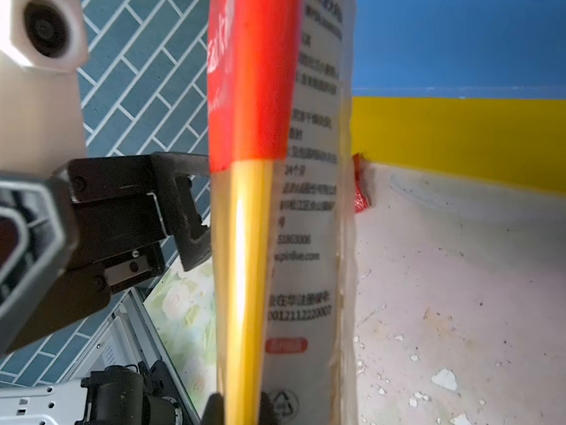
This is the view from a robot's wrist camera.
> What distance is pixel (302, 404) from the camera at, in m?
0.082 metres.
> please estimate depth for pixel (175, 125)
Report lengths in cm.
64.1 centimetres.
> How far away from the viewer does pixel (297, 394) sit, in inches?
3.2 inches.
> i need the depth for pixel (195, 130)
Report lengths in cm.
67.1 centimetres.
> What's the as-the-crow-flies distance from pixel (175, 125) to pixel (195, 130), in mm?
46 millimetres.
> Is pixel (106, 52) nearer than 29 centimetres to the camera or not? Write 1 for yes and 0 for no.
0
